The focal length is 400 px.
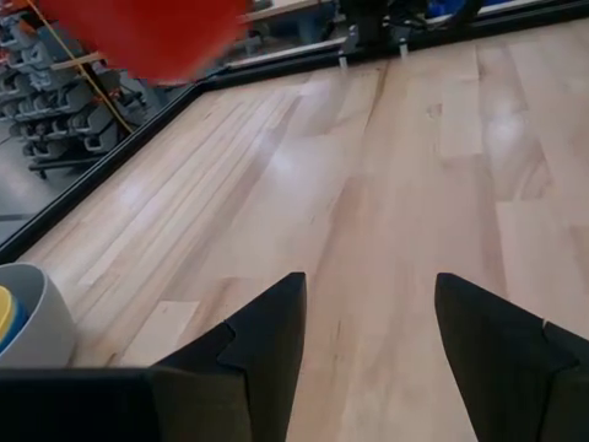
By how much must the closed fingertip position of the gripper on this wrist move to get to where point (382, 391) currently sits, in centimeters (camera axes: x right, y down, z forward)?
(3.0, 8.0, 12.0)

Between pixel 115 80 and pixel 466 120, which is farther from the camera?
pixel 115 80

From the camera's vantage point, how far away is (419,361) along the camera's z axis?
0.763ft

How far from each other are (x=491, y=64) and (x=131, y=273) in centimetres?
53.2

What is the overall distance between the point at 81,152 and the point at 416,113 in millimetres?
3420

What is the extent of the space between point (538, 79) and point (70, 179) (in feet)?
11.686

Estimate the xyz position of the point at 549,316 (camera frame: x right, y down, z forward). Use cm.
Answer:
(15.5, 5.8, 22.5)

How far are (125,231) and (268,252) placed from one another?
0.211 meters

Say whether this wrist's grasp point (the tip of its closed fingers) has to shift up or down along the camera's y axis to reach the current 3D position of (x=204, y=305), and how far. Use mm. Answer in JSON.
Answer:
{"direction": "down", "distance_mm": 49}

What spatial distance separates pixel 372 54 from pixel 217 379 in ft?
2.433

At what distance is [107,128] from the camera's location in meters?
3.187

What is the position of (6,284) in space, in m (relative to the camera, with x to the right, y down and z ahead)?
(-0.247, 0.055, 0.368)

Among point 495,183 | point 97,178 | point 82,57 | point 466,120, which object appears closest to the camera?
point 495,183

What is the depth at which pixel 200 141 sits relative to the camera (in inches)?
25.33

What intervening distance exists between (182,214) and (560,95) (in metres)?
0.450

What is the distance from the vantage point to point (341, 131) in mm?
510

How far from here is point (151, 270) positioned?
40.0cm

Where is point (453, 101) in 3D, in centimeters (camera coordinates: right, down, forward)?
(20.0, -15.1, 48.2)

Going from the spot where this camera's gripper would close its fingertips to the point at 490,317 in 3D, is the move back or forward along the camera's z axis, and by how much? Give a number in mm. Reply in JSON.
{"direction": "back", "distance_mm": 35}

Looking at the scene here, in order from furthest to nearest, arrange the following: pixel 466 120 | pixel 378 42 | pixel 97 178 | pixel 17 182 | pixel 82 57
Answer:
pixel 17 182 → pixel 82 57 → pixel 378 42 → pixel 97 178 → pixel 466 120

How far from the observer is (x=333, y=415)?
226 millimetres

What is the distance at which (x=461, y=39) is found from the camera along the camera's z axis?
640 mm

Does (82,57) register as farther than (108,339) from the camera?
Yes

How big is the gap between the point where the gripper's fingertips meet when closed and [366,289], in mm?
188

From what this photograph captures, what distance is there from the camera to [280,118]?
0.615 metres

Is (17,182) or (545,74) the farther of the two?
(17,182)

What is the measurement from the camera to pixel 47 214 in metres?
0.559
